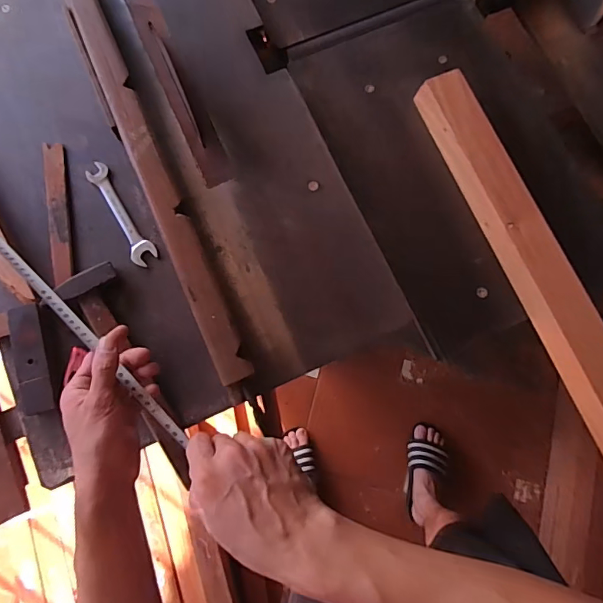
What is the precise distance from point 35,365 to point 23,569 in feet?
2.756

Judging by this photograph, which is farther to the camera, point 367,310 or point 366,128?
point 366,128

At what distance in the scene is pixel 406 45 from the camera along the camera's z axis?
0.687 meters

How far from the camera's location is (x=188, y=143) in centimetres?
60.8

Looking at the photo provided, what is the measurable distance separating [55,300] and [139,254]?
13.7 cm

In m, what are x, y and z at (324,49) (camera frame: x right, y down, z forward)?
(0.033, -0.394, 0.683)

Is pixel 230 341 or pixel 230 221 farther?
pixel 230 221

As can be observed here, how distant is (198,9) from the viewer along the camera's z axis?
0.612 m

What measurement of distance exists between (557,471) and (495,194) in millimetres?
1027

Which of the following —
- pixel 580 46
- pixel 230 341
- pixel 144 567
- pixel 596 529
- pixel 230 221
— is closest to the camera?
pixel 144 567

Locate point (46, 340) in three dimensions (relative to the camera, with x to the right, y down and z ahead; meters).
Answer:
(-0.304, 0.045, 0.526)

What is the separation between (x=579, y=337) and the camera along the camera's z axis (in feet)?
1.959

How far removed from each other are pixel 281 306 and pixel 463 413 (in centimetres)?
97.7

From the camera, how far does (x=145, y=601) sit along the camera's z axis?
1.257 ft

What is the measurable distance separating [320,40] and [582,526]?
1.317 meters

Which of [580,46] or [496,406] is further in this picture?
[496,406]

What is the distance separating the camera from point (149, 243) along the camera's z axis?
0.582 metres

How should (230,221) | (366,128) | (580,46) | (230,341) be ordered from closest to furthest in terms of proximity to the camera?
1. (230,341)
2. (230,221)
3. (366,128)
4. (580,46)

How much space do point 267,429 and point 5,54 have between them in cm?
105.4

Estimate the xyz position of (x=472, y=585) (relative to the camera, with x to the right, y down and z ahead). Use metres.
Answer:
(0.112, 0.188, 0.331)

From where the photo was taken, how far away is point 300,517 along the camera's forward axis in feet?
1.149

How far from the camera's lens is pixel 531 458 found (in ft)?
4.509

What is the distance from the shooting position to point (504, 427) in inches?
54.34
